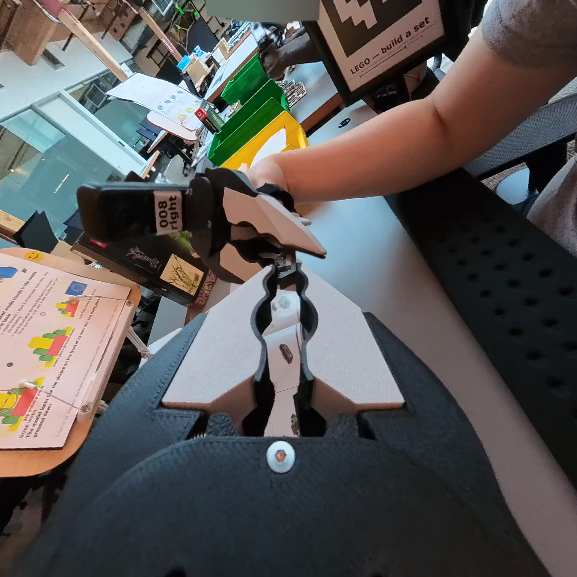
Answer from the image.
depth from camera for the instruction board at (47,343)
Give it in cm. Just the number. 38.4
Tell me how far into the scene the white table at (358,249) sits, measured from the camera. Give it in cm. Just the number. 38.6
How far is the black perforated panel at (500,281) from where the picture was taken (cm)? Just the number. 23.4
Which one is more in the foreground, the spot at pixel (523,272) or the spot at pixel (453,442)? spot at pixel (453,442)
From the camera's point of view, which is nearer: the spot at pixel (499,15) or the spot at pixel (205,299)? spot at pixel (499,15)
